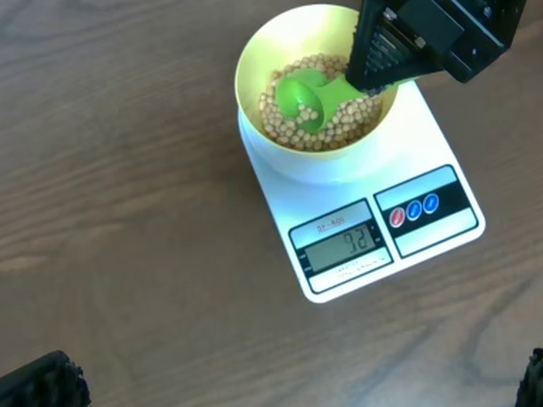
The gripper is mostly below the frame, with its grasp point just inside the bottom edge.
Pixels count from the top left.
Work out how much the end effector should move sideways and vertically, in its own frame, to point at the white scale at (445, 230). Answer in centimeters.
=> 10.9 centimeters to the right, 9.1 centimeters down
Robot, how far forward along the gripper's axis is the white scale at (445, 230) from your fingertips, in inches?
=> 9.8 inches
